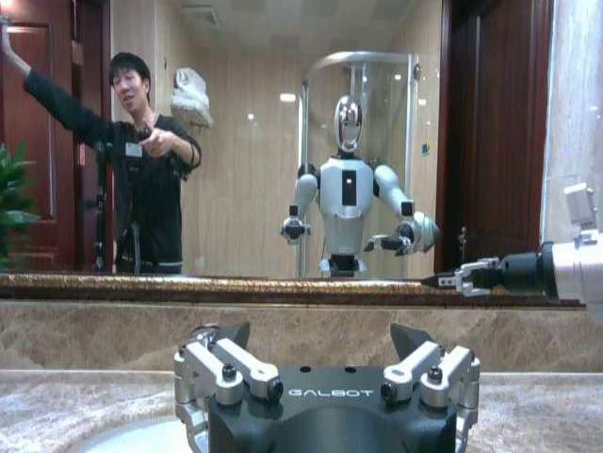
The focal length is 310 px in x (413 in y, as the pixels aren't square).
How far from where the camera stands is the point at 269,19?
9.245ft

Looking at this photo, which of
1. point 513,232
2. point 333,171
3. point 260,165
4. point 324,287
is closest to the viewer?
point 324,287

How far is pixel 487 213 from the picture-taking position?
1.707 metres

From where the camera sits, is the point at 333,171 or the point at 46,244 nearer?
the point at 333,171

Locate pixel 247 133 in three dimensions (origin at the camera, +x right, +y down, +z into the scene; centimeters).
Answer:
(-64.9, -76.8, 317.2)

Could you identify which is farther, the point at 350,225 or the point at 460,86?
the point at 460,86

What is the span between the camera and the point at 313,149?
3162 millimetres

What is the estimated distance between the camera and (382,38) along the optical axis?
9.995 feet

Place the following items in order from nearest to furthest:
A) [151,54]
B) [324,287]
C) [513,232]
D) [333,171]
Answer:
[324,287], [333,171], [513,232], [151,54]

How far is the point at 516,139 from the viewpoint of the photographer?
5.020ft

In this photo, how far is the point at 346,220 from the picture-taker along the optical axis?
1093mm

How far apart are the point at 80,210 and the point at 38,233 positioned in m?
0.286

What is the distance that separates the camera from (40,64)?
1.947 metres

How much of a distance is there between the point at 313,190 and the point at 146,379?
2.316 feet

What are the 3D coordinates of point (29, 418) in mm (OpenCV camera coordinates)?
(-426, 213, 455)

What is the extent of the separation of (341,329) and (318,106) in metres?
2.565

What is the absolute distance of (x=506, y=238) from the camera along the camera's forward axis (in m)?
1.583

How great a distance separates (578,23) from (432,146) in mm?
932

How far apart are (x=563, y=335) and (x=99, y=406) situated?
3.470 ft

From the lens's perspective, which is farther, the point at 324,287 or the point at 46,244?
the point at 46,244

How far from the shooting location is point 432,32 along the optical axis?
2.215 metres

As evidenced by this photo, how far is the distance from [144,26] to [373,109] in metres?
1.844

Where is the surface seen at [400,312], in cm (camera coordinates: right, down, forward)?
(23.0, 15.3, 76.5)
